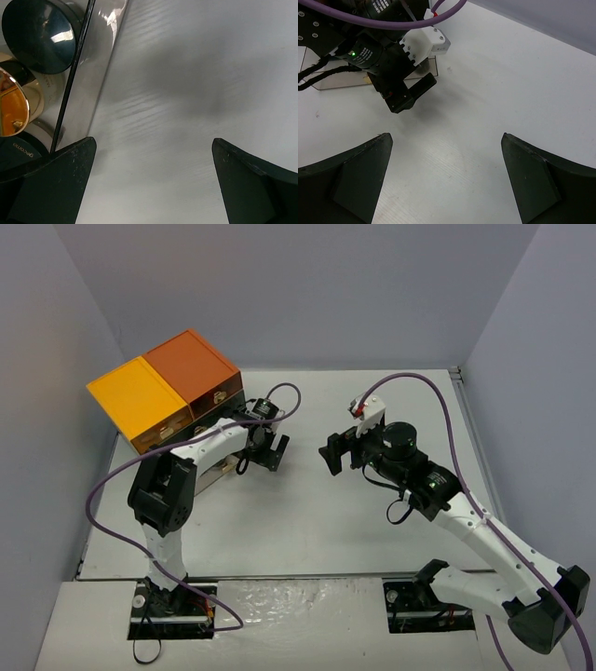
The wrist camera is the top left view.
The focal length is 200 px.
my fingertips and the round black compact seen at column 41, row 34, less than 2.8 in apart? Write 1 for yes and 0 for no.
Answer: 0
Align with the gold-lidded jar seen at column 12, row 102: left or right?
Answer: In the photo, the gold-lidded jar seen at column 12, row 102 is found to the left of the gripper.
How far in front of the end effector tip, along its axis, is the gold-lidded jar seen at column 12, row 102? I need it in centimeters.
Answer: Projected onto the approach axis, the distance from the fingertips to the gold-lidded jar seen at column 12, row 102 comes to 0.5 cm.
